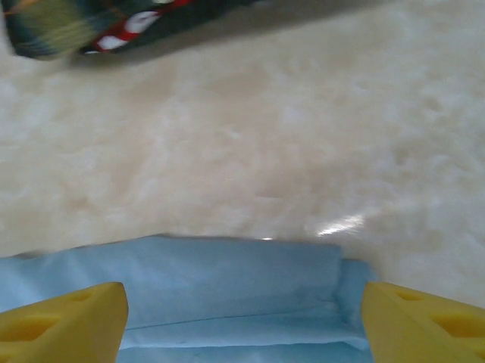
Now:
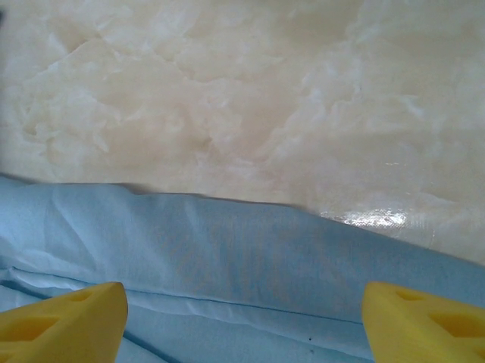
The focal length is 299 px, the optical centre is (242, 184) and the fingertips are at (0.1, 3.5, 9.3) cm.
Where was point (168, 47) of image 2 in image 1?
[39, 132]
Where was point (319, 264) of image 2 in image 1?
[177, 277]
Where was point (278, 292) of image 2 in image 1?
[150, 310]
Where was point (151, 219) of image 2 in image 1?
[39, 278]
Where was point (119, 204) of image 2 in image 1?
[11, 273]
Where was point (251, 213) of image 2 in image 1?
[120, 251]
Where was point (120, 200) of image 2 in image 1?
[12, 268]
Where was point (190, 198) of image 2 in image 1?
[72, 251]
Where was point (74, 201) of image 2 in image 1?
out of view
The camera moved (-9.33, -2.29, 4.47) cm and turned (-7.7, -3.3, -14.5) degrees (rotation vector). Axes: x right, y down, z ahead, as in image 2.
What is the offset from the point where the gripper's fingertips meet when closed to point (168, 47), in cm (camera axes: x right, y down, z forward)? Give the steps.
Same point in image 1: (39, 132)
Lens distortion: small
Without the rotation = (39, 132) rotated by (7.7, 3.3, 14.5) degrees = (79, 44)
Parallax in x = 79 - 168 = -89 px
Pixels from centre = 79 - 242 = -163 px
Depth = (focal length * move right - pixels from centre * move ahead) / parallax = (299 * (-9.33) - (-163) * 4.47) / (-89) = (-2789.67 - (-728.61)) / (-89) = -2061.06 / (-89) = 23.2 cm
Right of the camera = (x - centre x) * depth / focal length = (168 - 242) * 23.2 / 299 = -5.7 cm
Down from the camera = (y - centre y) * depth / focal length = (47 - 184) * 23.2 / 299 = -10.6 cm
Offset = (right, down, depth) - fingertips = (-5.7, -10.6, 23.2) - (0.1, 3.5, 9.3) = (-5.8, -14.1, 13.9) cm
Between the fingers? no
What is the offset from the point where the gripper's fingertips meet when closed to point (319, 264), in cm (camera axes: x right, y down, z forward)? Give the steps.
Same point in image 1: (177, 277)
Lens distortion: small
Without the rotation = (177, 277) rotated by (7.7, 3.3, 14.5) degrees = (181, 218)
Parallax in x = 181 - 319 = -138 px
Pixels from centre = 181 - 242 = -61 px
Depth = (focal length * move right - pixels from centre * move ahead) / parallax = (299 * (-9.33) - (-61) * 4.47) / (-138) = (-2789.67 - (-272.67)) / (-138) = -2517 / (-138) = 18.2 cm
Right of the camera = (x - centre x) * depth / focal length = (319 - 242) * 18.2 / 299 = 4.7 cm
Down from the camera = (y - centre y) * depth / focal length = (264 - 184) * 18.2 / 299 = 4.9 cm
Offset = (right, down, depth) - fingertips = (4.7, 4.9, 18.2) - (0.1, 3.5, 9.3) = (4.6, 1.4, 8.9) cm
Between the fingers? no
